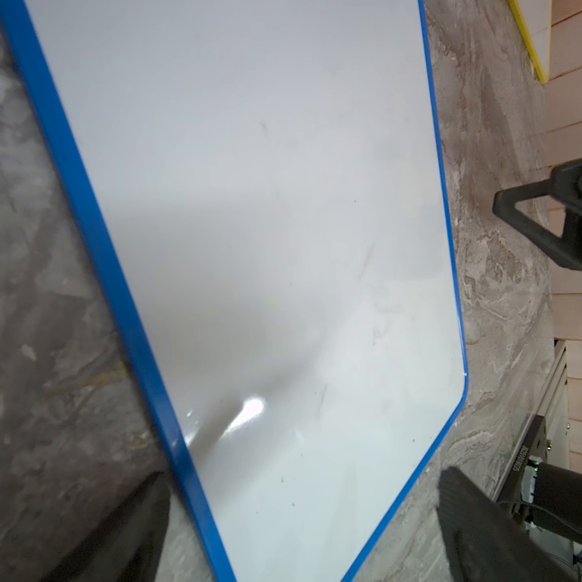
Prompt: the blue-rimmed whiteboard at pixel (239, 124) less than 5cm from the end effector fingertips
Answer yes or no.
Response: no

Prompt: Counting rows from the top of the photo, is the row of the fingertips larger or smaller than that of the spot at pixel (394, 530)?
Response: smaller

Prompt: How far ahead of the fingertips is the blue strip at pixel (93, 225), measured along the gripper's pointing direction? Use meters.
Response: around 0.021m

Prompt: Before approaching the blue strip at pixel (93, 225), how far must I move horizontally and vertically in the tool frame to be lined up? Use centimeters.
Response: 5.4cm left, then 6.6cm up

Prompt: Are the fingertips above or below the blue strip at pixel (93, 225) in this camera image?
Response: below

